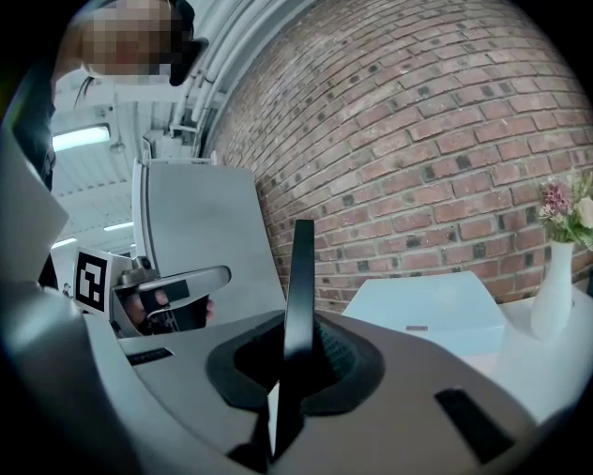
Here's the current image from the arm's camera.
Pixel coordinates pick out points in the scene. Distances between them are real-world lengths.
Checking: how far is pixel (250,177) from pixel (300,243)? Approx. 0.746 metres.
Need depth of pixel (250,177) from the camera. Approx. 0.726 metres.
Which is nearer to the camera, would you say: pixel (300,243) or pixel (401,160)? Pixel (300,243).
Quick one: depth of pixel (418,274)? Approx. 0.353 metres.
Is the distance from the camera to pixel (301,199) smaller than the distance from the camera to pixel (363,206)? No.
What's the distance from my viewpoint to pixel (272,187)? Approx. 0.756 metres.
